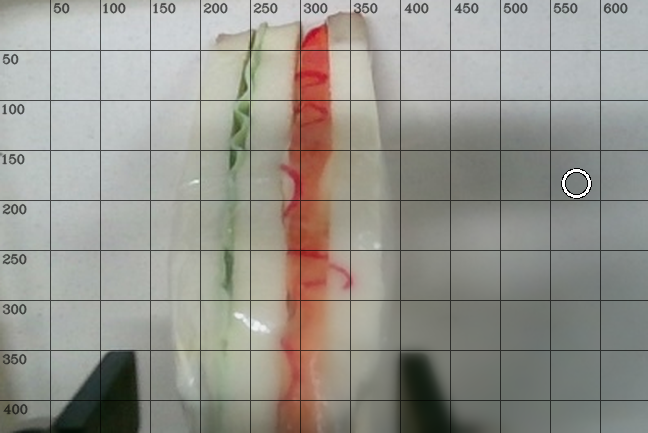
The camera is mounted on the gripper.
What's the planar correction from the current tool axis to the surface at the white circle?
right by 97 millimetres and up by 42 millimetres
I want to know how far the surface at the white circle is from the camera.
205 millimetres
